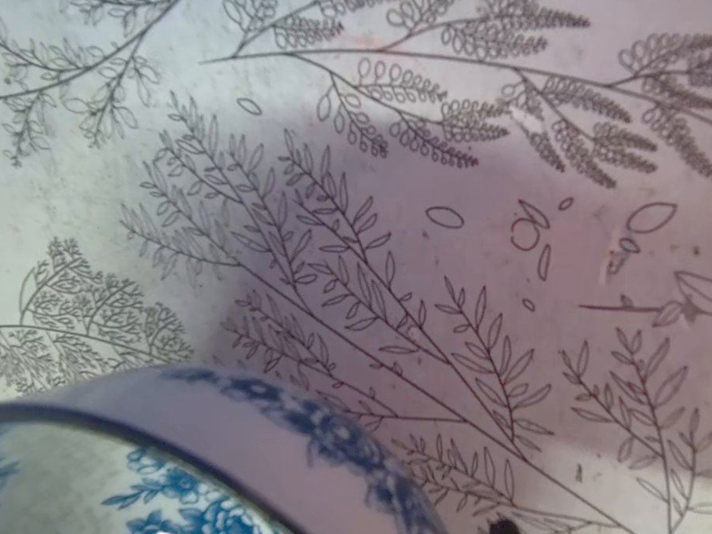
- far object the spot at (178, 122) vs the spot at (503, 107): spot at (178, 122)
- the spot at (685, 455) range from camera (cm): 10
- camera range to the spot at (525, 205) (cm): 10
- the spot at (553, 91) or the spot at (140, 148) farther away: spot at (140, 148)
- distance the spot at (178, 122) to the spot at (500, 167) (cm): 7
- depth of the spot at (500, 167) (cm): 10
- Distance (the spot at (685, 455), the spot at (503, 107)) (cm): 8
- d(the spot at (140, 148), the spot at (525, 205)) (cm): 9
